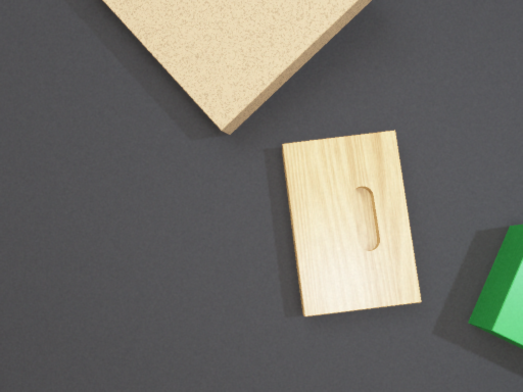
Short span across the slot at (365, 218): 1.5 cm
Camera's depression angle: 84 degrees
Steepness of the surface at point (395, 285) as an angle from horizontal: 0 degrees
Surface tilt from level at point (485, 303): 90 degrees
